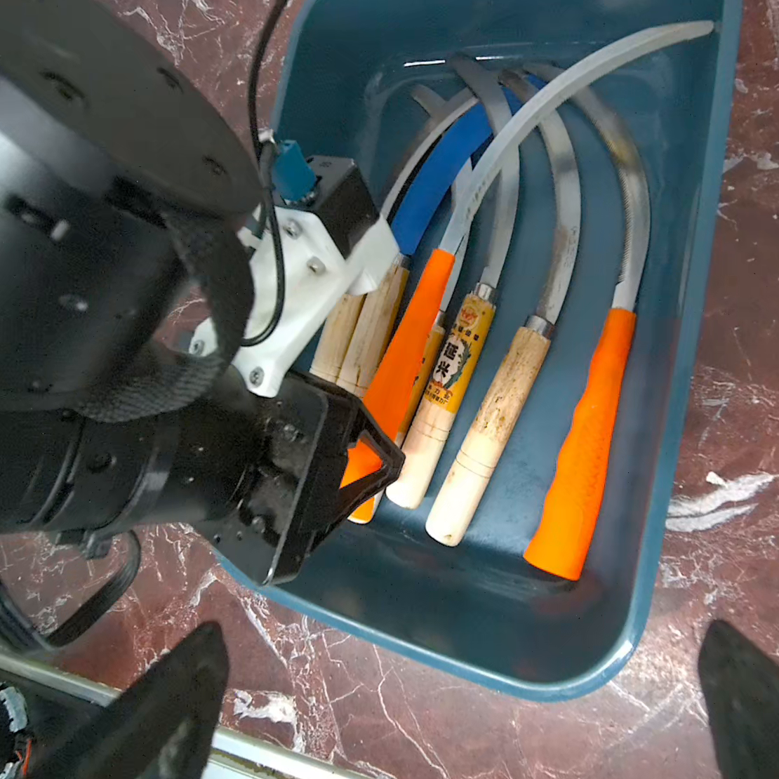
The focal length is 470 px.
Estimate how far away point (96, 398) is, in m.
0.10
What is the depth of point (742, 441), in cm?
26.0
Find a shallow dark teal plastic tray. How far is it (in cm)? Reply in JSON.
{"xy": [534, 634], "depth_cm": 24.9}
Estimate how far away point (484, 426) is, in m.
0.28
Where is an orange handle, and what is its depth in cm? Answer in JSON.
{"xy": [562, 541], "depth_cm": 26.3}
